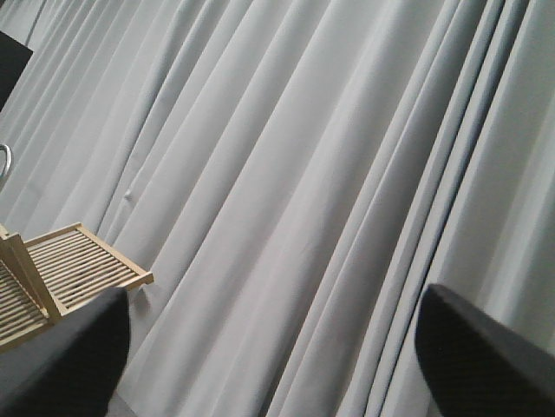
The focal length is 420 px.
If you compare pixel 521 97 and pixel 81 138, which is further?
pixel 81 138

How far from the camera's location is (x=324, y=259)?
806mm

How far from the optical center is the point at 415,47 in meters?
0.811

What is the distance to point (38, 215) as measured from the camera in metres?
1.541

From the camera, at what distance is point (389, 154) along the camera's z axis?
751 millimetres

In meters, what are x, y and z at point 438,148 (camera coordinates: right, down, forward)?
(0.256, -0.082, 0.694)

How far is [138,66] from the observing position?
57.73 inches

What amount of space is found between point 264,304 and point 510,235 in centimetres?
44.1

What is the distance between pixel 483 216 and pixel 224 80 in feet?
2.359

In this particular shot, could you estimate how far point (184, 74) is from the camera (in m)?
1.315

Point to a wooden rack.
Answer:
(51, 279)

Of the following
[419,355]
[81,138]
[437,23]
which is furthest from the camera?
[81,138]

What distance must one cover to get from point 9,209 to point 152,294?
106.4cm

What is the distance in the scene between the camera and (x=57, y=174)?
1.555 m

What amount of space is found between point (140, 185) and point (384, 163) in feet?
2.526

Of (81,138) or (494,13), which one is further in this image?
(81,138)

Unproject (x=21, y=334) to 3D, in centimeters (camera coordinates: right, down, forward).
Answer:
(-49.3, 25.6, 81.4)

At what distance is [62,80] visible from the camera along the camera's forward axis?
1839mm
